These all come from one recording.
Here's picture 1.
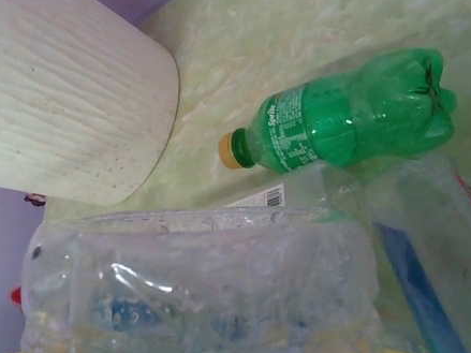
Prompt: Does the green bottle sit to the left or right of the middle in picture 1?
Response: Right

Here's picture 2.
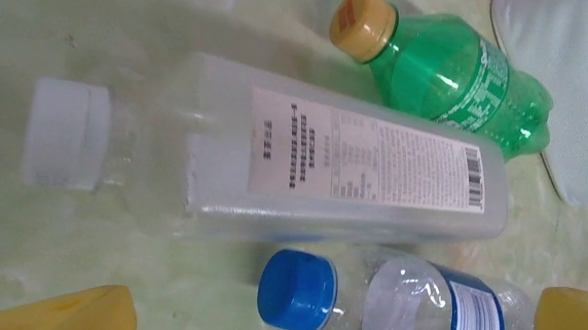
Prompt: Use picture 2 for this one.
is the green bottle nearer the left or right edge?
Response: Right

